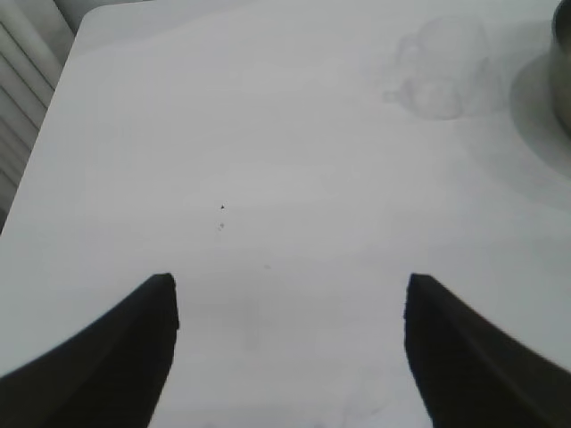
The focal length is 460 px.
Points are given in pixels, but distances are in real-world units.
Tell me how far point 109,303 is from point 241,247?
11.4 centimetres

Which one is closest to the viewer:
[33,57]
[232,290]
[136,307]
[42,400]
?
[42,400]

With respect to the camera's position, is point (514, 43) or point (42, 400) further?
point (514, 43)

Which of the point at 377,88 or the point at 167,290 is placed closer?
the point at 167,290

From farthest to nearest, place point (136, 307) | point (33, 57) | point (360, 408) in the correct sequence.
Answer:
point (33, 57) > point (360, 408) > point (136, 307)

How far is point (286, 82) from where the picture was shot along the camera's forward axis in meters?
0.505

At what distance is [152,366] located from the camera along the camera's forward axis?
0.348 feet

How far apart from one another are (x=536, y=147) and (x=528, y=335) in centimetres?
18.5

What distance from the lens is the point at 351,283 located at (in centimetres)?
36.7

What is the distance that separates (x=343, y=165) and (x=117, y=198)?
0.703 ft

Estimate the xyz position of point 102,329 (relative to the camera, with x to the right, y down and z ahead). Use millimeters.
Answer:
(-37, 25, 90)

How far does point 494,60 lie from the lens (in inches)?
19.79

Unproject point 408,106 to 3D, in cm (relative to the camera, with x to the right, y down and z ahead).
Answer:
(11.9, -9.8, 47.2)

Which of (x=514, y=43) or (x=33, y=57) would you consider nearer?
(x=514, y=43)

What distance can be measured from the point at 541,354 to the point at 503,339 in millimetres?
286

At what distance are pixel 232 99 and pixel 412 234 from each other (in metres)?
0.241

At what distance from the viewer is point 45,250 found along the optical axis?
15.94 inches

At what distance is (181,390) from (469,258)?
24.3 cm

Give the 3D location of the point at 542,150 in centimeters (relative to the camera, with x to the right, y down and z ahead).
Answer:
(23.2, -4.8, 43.0)

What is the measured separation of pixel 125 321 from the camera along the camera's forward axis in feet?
0.305

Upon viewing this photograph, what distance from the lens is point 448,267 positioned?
370mm

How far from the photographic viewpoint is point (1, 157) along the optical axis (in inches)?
26.08

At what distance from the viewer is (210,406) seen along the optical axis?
32.2 cm
